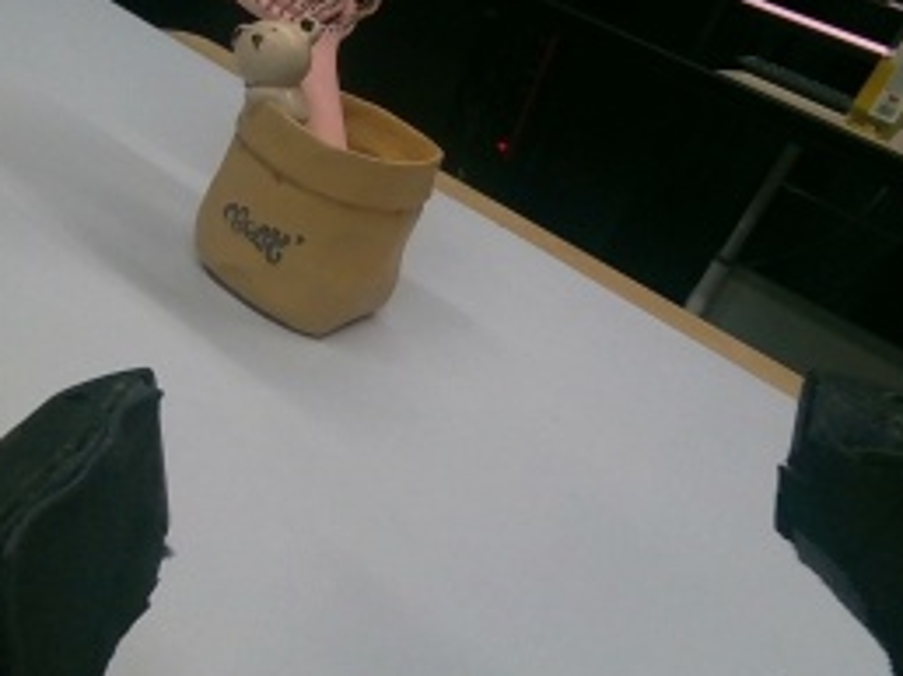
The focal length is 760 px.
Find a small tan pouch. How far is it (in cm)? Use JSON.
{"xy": [309, 211], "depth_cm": 27.4}
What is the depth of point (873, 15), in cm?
137.4
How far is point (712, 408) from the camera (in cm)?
37.0
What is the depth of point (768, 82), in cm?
130.9
